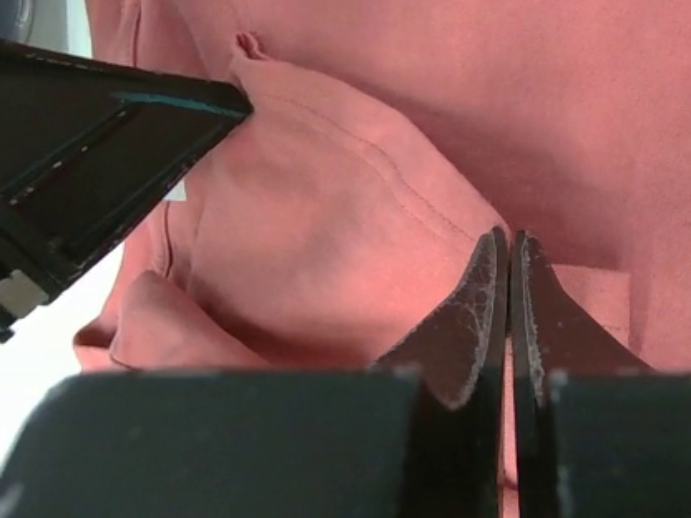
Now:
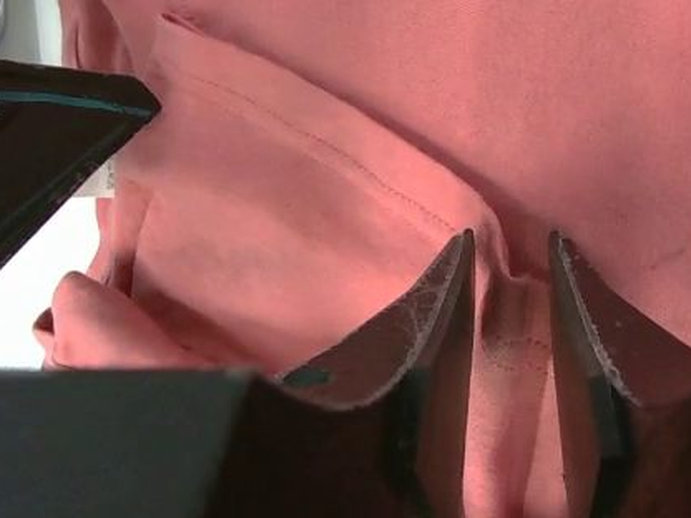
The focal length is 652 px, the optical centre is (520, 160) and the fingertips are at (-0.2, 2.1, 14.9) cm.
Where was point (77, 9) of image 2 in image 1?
[146, 18]
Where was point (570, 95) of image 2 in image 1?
[622, 78]
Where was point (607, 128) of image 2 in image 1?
[656, 105]
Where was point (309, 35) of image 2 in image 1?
[375, 38]
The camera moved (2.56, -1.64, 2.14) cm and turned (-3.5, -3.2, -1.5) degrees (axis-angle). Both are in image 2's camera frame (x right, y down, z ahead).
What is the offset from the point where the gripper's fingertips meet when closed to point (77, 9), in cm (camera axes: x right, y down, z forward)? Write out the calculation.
Same point in image 1: (146, 18)
Lens distortion: small
With the camera's turn undone = (146, 18) rotated by (3.5, 3.2, 1.5) degrees = (192, -29)
Parallax in x = 192 − 77 = 115 px
Pixels from centre = 192 − 520 = -328 px
Depth = (focal length × move right − pixels from centre × move ahead) ÷ parallax = (652 × 2.56 − (-328) × 2.14) ÷ 115 = (1669.12 − (-701.92)) ÷ 115 = 2371.04 ÷ 115 = 20.6 cm
Right of the camera ≈ -14.2 cm
Down from the camera ≈ -4.9 cm
From the fingertips = (right, down, depth) − fingertips = (-14.2, -4.9, 20.6) − (-0.2, 2.1, 14.9) = (-14.0, -7.0, 5.7) cm
Between the fingers? no
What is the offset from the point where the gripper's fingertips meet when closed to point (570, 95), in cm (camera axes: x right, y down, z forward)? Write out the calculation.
Same point in image 1: (622, 78)
Lens distortion: small
With the camera's turn undone = (622, 78) rotated by (3.5, 3.2, 1.5) degrees = (664, 39)
Parallax in x = 664 − 570 = 94 px
Pixels from centre = 664 − 520 = 144 px
Depth = (focal length × move right − pixels from centre × move ahead) ÷ parallax = (652 × 2.56 − 144 × 2.14) ÷ 94 = (1669.12 − 308.16) ÷ 94 = 1360.96 ÷ 94 = 14.5 cm
Right of the camera = (x − centre x) × depth ÷ focal length = (570 − 520) × 14.5 ÷ 652 = 1.1 cm
Down from the camera = (y − centre y) × depth ÷ focal length = (95 − 160) × 14.5 ÷ 652 = -1.4 cm
From the fingertips = (right, down, depth) − fingertips = (1.1, -1.4, 14.5) − (-0.2, 2.1, 14.9) = (1.3, -3.5, -0.4) cm
Between the fingers? no
